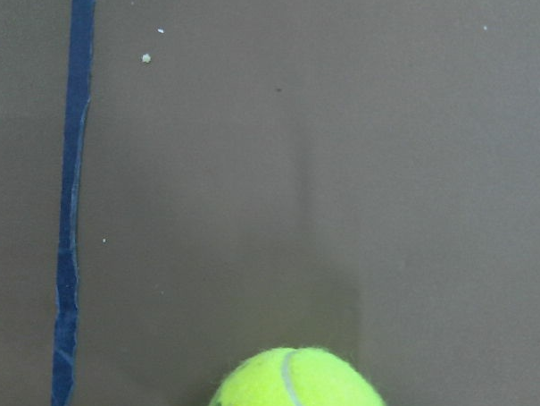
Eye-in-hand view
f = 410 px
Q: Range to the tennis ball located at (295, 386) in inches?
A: 5.1 inches.
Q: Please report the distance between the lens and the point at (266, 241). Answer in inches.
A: 6.9 inches.
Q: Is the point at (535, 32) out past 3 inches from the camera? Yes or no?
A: Yes.
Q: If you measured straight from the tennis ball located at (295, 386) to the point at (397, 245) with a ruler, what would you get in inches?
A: 3.0 inches.
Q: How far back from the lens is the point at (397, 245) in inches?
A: 6.9 inches.
